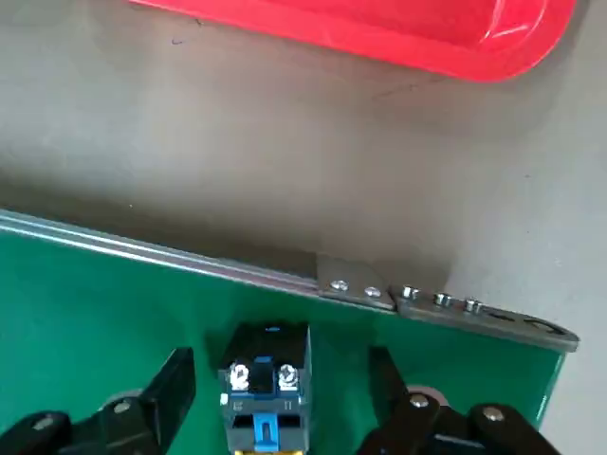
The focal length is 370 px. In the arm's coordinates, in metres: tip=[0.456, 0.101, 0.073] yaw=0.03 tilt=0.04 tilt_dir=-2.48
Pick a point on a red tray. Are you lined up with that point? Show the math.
Red tray: at (472, 40)
Spot straight below the gripper: (284, 357)
Gap right in the picture ~ 0.098 m
Gap up in the picture ~ 0.148 m
Picture right, in the arm's axes = (cos(yaw), sin(yaw)) = (cos(0.03), sin(0.03)) = (1.000, 0.030)
Picture up, in the arm's axes = (-sin(yaw), cos(yaw)) = (-0.030, 1.000)
Move = gap right * picture right + gap up * picture up = 0.098 * (1.000, 0.030) + 0.148 * (-0.030, 1.000) = (0.094, 0.151) m
Goal = tip + move = (0.456, 0.101) + (0.094, 0.151) = (0.550, 0.252) m
Distance to move = sqrt(0.094**2 + 0.151**2) = 0.178 m
Lined up (within 0.02 m)? 0.178 >= 0.02, so no
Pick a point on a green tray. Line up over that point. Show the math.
Green tray: at (96, 313)
Spot straight below the gripper: (284, 357)
Gap right in the picture ~ -0.080 m
Gap up in the picture ~ 0.019 m
Picture right, in the arm's axes = (cos(yaw), sin(yaw)) = (cos(0.03), sin(0.03)) = (1.000, 0.030)
Picture up, in the arm's axes = (-sin(yaw), cos(yaw)) = (-0.030, 1.000)
Move = gap right * picture right + gap up * picture up = -0.080 * (1.000, 0.030) + 0.019 * (-0.030, 1.000) = (-0.081, 0.017) m
Goal = tip + move = (0.456, 0.101) + (-0.081, 0.017) = (0.375, 0.118) m
Distance to move = sqrt((-0.081)**2 + 0.017**2) = 0.083 m
Lined up before the move (within 0.02 m)? 0.083 >= 0.02, so no
